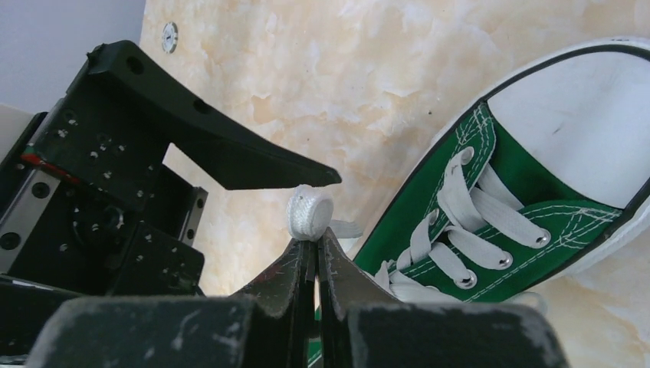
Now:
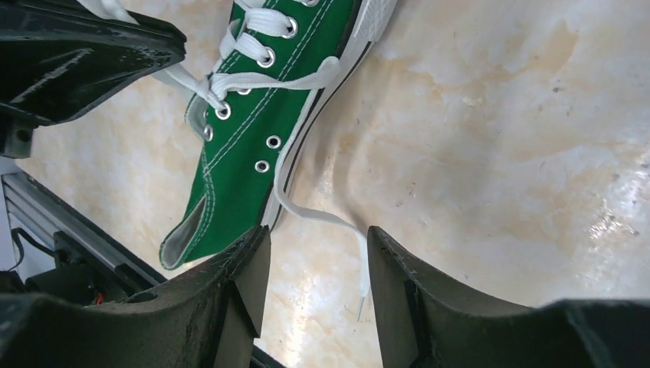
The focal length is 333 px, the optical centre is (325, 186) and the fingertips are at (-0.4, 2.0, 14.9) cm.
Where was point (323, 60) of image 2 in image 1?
[532, 282]
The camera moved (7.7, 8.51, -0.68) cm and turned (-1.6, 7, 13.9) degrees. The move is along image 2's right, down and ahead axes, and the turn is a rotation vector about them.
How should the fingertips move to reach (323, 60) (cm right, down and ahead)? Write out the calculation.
Match in image 1: (532, 282)
Lens distortion: small
Without the rotation = (532, 282) rotated by (1.6, -7, -13.9) degrees = (493, 222)
Parallax in x = 493 - 323 = 170 px
Pixels from centre = 493 - 325 = 168 px
Depth = (focal length * move right - pixels from centre * move ahead) / parallax = (333 * 7.7 - 168 * (-0.68)) / 170 = (2564.1 - (-114.24)) / 170 = 2678.34 / 170 = 15.8 cm
Right of the camera = (x - centre x) * depth / focal length = (323 - 325) * 15.8 / 333 = -0.1 cm
Down from the camera = (y - centre y) * depth / focal length = (60 - 186) * 15.8 / 333 = -6.0 cm
Offset = (right, down, depth) - fingertips = (-0.1, -6.0, 15.8) - (-0.4, 2.0, 14.9) = (0.3, -8.0, 0.9) cm
Between the fingers? no
